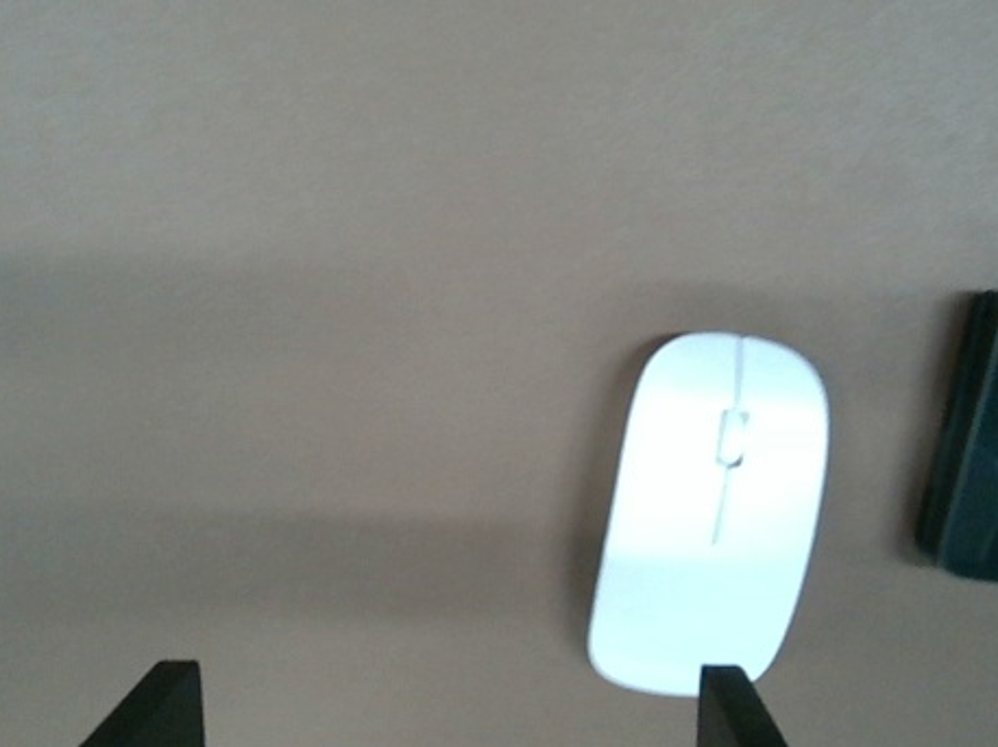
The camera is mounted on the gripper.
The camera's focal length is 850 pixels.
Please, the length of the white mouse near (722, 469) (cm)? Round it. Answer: 11 cm.
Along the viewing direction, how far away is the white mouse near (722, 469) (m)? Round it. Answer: 0.23 m.
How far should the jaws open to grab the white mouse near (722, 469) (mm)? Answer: 56 mm.
